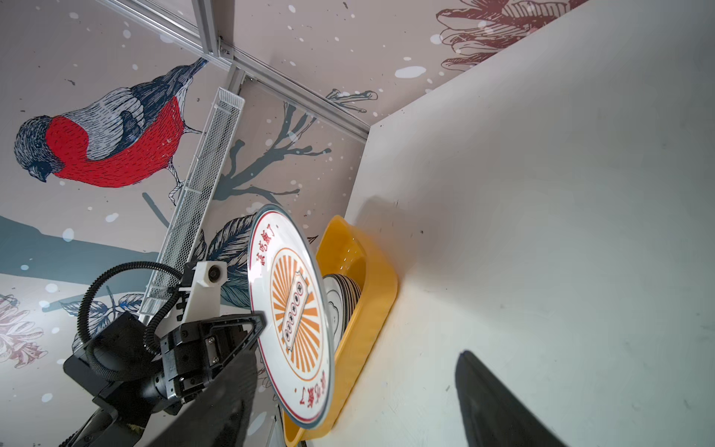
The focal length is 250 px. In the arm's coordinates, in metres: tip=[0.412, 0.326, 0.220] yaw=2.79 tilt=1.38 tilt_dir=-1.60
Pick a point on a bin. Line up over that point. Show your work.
Bin: pixel (371, 294)
Spot straight below the gripper: (601, 404)
Gap right in the image ≈ -0.181 m
Gap up in the image ≈ 0.138 m
Image right, in the arm's axes = (cos(yaw), sin(yaw)) = (cos(2.79), sin(2.79)) = (-0.939, 0.344)
Image up, in the arm's axes = (-sin(yaw), cos(yaw)) = (-0.344, -0.939)
Move = gap right × image right + gap up × image up = -0.181 × (-0.939, 0.344) + 0.138 × (-0.344, -0.939) = (0.122, -0.192) m
Target = tip + move = (0.412, 0.326) + (0.122, -0.192) = (0.534, 0.134) m
Length of the move = √(0.122² + (-0.192)²) = 0.227 m
Lined up before the move (within 0.02 m)? 0.227 ≥ 0.02, so no
